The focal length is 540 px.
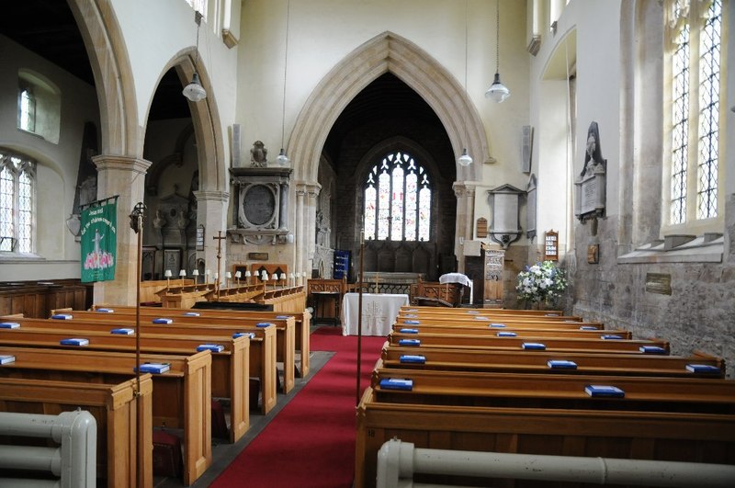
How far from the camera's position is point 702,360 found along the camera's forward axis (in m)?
3.57

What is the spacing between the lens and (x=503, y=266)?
1144 cm

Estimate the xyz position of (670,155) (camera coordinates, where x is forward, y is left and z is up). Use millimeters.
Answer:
(6168, -3475, 1012)

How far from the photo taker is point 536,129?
11.6 m

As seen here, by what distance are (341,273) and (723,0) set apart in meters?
15.4

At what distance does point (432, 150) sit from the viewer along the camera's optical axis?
2030 centimetres

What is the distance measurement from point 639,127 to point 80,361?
6354 mm

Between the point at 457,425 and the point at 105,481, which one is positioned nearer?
the point at 457,425

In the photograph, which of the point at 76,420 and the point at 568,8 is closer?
the point at 76,420

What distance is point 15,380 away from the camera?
2.73 m

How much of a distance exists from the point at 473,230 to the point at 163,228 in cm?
907

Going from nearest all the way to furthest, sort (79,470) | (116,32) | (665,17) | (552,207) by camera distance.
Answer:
(79,470)
(665,17)
(116,32)
(552,207)

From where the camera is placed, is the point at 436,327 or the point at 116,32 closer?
the point at 436,327

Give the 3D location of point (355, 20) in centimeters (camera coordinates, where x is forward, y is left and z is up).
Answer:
(1275, 29, 530)

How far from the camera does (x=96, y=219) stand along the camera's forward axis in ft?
26.5

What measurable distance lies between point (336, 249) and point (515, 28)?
415 inches

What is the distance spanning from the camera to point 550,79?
11.3 metres

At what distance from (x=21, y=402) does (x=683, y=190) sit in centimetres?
630

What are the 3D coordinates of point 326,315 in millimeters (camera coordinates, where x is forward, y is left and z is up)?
(11258, 856, -1501)

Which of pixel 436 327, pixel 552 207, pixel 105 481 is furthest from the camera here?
pixel 552 207

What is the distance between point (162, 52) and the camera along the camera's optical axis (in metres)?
9.66

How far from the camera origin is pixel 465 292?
12.0 m

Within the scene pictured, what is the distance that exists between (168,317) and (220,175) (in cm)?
733
